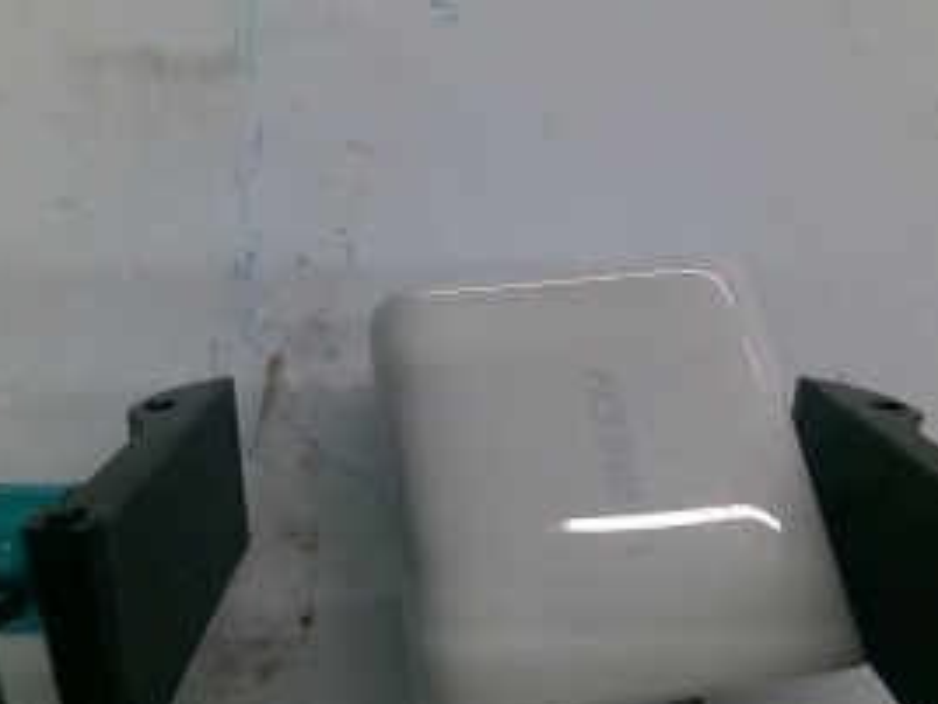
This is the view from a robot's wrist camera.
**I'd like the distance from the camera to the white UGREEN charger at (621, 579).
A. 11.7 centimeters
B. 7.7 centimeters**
B.

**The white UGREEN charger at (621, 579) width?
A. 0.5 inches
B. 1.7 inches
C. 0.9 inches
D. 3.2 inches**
B.

